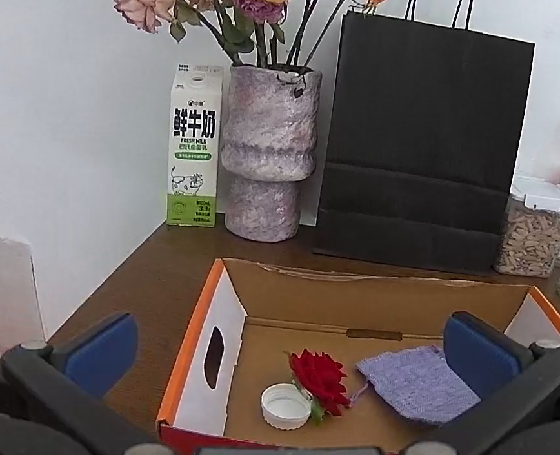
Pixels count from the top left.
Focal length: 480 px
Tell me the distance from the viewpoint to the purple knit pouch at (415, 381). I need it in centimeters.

About 40.6 centimeters.

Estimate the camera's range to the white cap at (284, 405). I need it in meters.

Roughly 0.363 meters from the viewpoint.

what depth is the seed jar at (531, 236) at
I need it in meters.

It's roughly 0.617 meters from the lens.

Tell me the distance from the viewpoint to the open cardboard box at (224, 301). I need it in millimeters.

Roughly 437 millimeters.

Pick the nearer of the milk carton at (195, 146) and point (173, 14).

I'd say point (173, 14).

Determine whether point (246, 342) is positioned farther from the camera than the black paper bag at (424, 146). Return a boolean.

false

